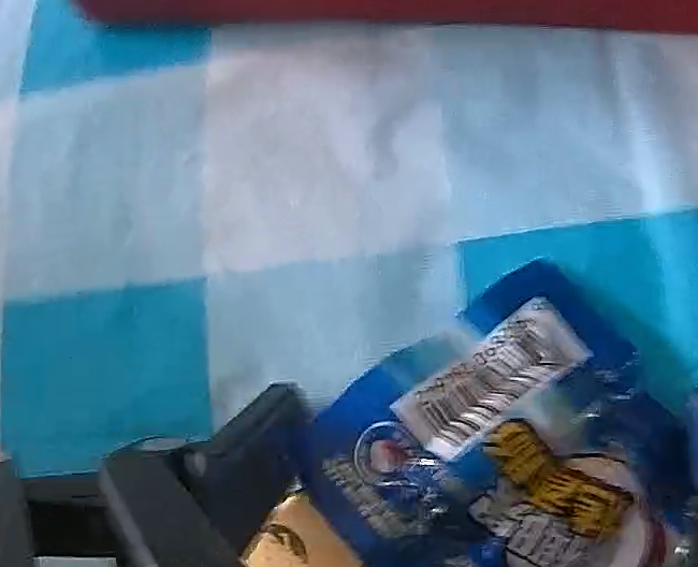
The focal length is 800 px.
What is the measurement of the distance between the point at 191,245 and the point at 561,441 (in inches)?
3.66

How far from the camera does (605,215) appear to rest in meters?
0.16

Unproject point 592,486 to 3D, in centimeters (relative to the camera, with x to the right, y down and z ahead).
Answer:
(4.0, 3.5, 12.8)

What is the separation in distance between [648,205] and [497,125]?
1.50 inches

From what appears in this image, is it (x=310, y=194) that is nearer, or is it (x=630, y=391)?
(x=630, y=391)

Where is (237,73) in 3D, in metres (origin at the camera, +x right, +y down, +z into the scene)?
(-0.028, -0.050, 0.190)

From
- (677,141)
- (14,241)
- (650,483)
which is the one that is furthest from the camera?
(14,241)

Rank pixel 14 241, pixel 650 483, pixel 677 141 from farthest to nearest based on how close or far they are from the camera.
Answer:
pixel 14 241 → pixel 677 141 → pixel 650 483

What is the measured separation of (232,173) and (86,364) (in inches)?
2.18

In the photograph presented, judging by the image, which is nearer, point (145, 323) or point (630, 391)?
point (630, 391)

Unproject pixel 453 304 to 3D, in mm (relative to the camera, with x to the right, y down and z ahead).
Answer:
(22, 4, 165)

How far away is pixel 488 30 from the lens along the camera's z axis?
18.1cm

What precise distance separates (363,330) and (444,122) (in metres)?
0.05

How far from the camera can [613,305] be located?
0.521ft

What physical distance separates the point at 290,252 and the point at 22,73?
97mm

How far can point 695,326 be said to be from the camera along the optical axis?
15.4 centimetres

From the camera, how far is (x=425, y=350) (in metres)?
0.14

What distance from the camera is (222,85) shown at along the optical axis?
0.621ft

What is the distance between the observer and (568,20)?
17.4cm

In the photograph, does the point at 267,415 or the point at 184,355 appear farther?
the point at 184,355

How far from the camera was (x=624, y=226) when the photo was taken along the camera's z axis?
16.3 cm

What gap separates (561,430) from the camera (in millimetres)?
133

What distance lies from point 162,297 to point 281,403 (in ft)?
0.17
